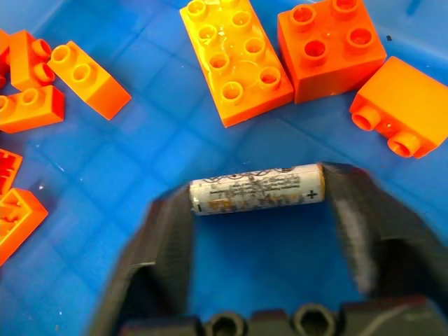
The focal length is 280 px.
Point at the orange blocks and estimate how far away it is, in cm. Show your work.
Pixel: (236, 60)
Endpoints: (201, 67), (269, 41)
Size in pixels = sqrt((269 - 201)^2 + (67 - 41)^2) = 73 px
Real size ≈ 2.9 cm
Depth = focal length * real size / size in pixels = 280 * 2.9 / 73 = 11.1 cm
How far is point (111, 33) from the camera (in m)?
0.147
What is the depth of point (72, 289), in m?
0.114
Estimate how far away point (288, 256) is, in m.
0.097
